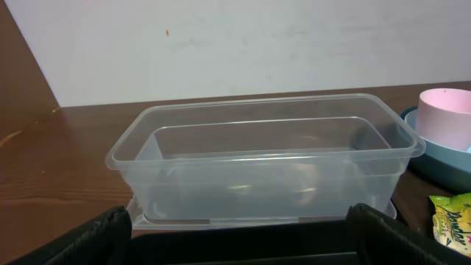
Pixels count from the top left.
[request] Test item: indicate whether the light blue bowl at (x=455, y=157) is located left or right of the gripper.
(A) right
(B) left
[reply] A
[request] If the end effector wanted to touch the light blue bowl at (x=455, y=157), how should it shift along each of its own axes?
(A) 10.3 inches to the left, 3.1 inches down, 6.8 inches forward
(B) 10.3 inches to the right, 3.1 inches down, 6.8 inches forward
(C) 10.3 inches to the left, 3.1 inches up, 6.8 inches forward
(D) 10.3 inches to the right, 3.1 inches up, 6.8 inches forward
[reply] B
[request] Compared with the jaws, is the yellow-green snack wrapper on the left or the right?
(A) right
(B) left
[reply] A
